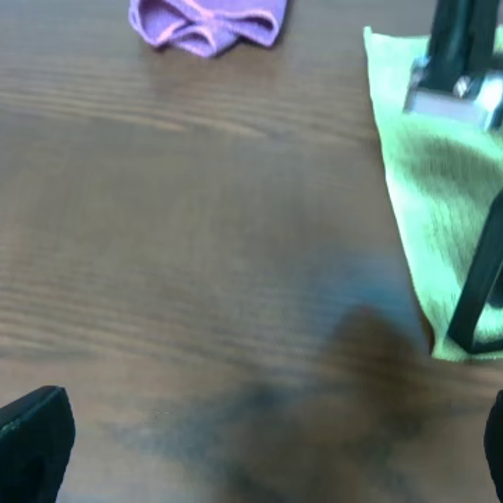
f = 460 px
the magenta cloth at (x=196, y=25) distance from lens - 379 mm
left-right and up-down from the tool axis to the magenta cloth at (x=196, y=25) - left by 67 mm / up by 76 mm
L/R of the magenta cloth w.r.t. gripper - left
